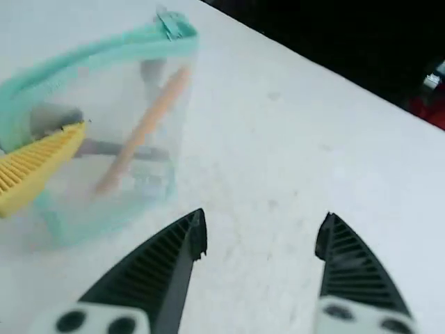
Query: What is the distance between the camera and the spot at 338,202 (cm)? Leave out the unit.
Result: 40.5
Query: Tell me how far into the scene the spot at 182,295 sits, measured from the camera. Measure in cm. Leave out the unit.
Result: 10.7
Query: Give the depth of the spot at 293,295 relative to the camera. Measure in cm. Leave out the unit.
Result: 34.2
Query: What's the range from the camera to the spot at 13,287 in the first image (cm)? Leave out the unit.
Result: 30.2
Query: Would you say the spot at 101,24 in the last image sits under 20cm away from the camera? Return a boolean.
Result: false
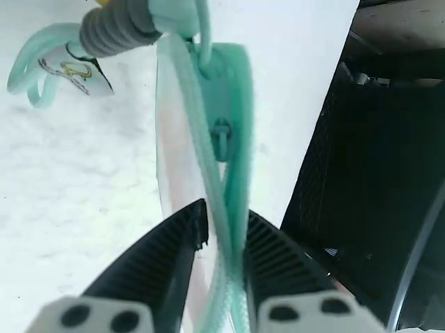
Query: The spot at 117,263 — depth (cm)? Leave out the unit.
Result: 9.5
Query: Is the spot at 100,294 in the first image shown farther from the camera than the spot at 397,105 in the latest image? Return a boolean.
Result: false
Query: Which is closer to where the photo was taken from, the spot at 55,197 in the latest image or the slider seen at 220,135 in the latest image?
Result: slider seen at 220,135 in the latest image
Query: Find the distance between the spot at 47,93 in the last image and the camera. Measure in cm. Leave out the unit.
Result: 26.5
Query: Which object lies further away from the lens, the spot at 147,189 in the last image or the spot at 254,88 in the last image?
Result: spot at 254,88 in the last image
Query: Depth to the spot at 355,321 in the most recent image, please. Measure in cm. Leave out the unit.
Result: 7.4
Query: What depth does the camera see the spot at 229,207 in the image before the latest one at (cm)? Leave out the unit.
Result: 37.6
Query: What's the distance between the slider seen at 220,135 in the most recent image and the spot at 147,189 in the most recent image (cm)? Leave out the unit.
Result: 25.3
